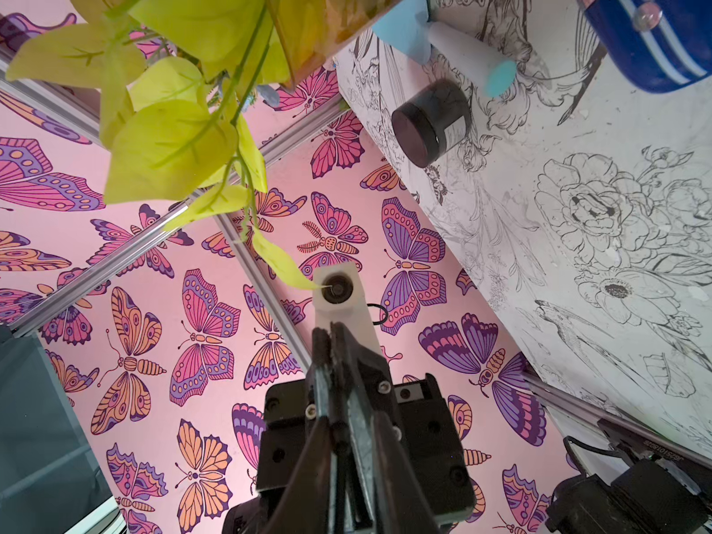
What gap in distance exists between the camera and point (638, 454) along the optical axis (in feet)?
1.307

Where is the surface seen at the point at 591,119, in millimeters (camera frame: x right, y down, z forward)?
(165, -97, 212)

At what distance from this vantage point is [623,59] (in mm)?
148

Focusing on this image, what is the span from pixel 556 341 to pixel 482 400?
296 millimetres

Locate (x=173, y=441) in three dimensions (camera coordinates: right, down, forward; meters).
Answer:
(-0.433, 0.385, 0.709)

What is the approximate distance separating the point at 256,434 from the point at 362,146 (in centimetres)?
69.5

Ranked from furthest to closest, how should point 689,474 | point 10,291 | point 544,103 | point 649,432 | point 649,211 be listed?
point 10,291
point 649,432
point 689,474
point 544,103
point 649,211

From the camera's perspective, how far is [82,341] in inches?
28.94

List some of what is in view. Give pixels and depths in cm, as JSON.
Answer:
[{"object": "black jar", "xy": [432, 123], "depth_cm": 31.2}]

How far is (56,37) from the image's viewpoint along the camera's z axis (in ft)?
0.556

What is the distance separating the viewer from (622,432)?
415 mm

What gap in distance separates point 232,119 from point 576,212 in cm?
29.0

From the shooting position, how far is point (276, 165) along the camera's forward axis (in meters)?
0.757

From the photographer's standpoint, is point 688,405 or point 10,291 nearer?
point 688,405

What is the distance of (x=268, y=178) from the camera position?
75.5 cm

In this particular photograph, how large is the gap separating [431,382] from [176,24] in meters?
0.209

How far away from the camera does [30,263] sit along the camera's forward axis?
23.45 inches

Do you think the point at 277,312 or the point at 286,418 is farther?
the point at 277,312
